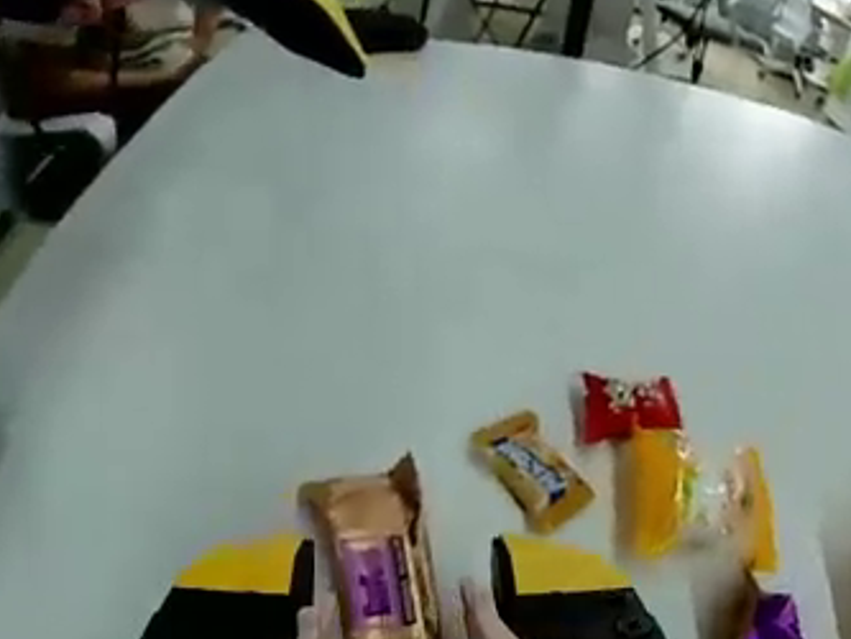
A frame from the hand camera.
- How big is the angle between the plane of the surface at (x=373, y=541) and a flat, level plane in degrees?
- 13 deg
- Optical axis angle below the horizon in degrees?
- 47 deg
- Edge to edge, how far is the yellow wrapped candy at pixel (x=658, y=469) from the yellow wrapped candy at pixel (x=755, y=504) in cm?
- 1.8 cm
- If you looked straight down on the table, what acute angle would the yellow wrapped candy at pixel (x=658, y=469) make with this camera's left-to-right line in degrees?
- 83 deg
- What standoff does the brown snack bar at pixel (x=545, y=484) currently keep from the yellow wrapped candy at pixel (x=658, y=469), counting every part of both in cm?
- 1.2 cm
